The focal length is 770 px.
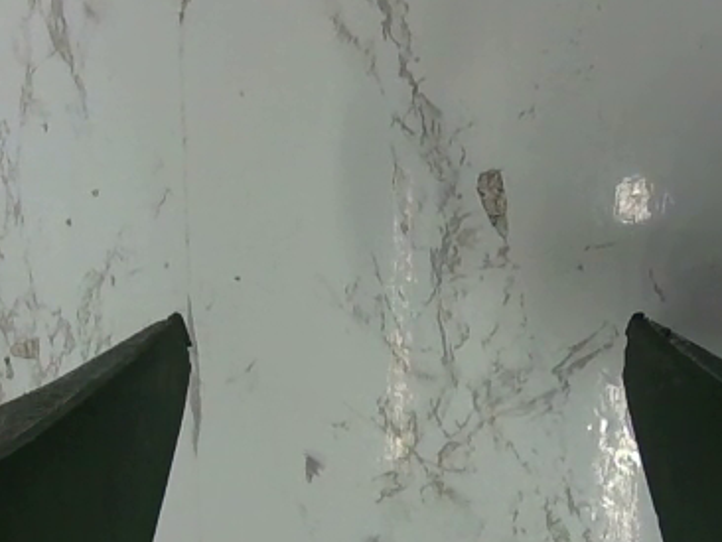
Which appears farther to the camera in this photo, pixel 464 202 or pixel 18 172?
pixel 18 172

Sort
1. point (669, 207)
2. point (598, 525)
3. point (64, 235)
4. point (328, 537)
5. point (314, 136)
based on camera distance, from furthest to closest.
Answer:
1. point (64, 235)
2. point (328, 537)
3. point (314, 136)
4. point (598, 525)
5. point (669, 207)

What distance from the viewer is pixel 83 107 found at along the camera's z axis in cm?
27.6

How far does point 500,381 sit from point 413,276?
0.033 meters

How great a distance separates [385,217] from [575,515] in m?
0.082

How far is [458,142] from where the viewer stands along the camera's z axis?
0.175 m

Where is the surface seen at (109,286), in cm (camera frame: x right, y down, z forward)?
(-8.9, 0.5, 28.3)

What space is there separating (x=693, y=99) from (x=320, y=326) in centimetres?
11.5

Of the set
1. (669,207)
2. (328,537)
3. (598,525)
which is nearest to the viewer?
(669,207)

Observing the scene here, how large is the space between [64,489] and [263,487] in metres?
0.148

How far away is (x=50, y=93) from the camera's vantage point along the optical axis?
0.289 m

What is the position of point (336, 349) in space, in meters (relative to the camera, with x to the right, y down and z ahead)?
(-0.006, 0.021, 0.212)

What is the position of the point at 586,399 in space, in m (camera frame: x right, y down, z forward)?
(0.049, 0.028, 0.165)

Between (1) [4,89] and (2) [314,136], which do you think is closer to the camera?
(2) [314,136]

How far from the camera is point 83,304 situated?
0.296 meters

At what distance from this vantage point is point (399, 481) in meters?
0.205

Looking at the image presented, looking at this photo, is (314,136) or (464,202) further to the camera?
(314,136)

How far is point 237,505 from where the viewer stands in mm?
253

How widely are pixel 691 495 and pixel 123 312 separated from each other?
0.214 meters

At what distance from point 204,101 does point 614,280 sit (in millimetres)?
135

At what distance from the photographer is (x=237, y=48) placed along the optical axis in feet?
0.719

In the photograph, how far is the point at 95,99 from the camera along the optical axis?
0.270 meters

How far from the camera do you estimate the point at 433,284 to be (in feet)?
0.613
